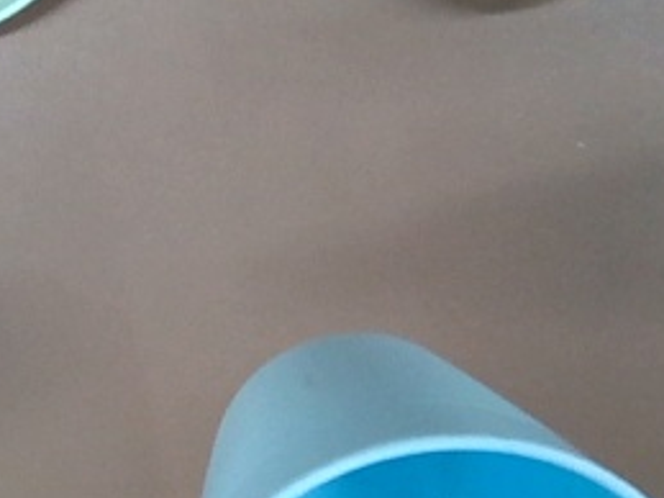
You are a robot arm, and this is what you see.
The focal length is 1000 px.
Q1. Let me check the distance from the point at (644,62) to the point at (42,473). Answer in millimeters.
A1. 309 millimeters

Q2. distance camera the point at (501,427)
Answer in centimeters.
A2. 14.2 centimeters

